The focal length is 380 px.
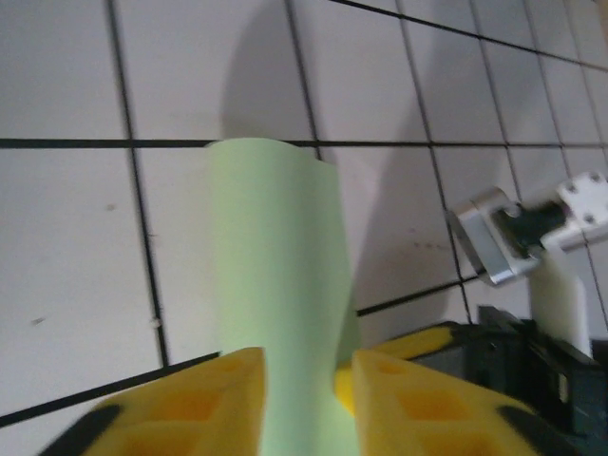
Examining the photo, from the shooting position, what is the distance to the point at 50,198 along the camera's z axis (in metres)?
0.15

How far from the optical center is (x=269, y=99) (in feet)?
0.68

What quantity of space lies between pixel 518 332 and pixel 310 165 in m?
0.13

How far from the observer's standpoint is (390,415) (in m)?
0.06

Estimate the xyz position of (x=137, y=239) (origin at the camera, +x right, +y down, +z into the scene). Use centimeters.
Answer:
(-7.1, 0.4, 16.0)

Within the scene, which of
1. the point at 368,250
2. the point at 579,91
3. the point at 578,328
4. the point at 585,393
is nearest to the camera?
the point at 585,393

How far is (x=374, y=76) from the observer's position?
0.25m

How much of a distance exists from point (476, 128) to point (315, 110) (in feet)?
0.51

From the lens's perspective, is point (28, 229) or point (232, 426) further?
point (28, 229)

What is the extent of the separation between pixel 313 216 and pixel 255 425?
0.14m

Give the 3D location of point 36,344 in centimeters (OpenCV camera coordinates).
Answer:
(-9.8, 4.2, 13.7)

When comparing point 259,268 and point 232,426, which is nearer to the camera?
point 232,426

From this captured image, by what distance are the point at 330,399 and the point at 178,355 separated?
82 mm

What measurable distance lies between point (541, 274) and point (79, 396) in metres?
0.19

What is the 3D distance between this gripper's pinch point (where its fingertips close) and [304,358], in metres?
0.10

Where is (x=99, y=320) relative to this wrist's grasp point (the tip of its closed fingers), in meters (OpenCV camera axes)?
(-0.082, 0.002, 0.054)

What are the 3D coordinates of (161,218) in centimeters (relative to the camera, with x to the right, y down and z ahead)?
(-6.2, -0.5, 16.7)

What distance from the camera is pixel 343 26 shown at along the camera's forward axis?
246 mm

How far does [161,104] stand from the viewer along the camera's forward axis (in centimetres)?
17.6

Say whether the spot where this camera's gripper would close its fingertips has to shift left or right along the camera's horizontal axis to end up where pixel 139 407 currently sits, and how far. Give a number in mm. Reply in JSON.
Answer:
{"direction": "left", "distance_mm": 30}

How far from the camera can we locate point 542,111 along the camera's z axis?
1.206ft

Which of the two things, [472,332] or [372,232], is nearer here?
[472,332]

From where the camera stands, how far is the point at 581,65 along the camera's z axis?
0.44 m

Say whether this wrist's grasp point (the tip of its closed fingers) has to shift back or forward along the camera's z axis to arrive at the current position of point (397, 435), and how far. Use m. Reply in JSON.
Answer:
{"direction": "back", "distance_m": 0.037}

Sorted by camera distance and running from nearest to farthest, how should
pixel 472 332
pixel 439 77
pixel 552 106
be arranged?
pixel 472 332
pixel 439 77
pixel 552 106

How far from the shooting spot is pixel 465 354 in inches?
6.17

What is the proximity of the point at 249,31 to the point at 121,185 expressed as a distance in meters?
0.11
